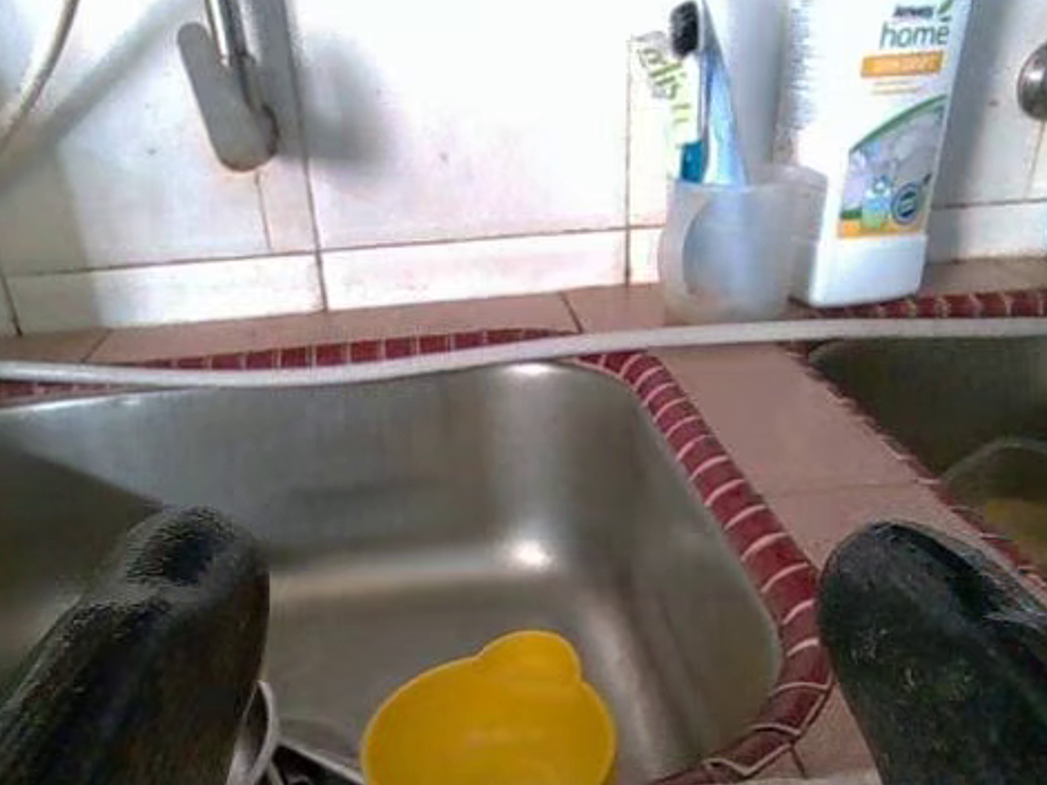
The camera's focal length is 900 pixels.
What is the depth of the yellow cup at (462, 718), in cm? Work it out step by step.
Real span ≈ 10.5 cm
Opposite edges: (366, 724), (608, 711)
Span in the image = sqrt((608 - 366)^2 + (724 - 711)^2) = 242 px
Distance = focal length * real span / span in the image = 900 * 10.5 / 242 = 39.0 cm
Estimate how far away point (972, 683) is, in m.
0.076
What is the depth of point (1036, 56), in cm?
51.7
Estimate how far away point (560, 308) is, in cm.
53.4
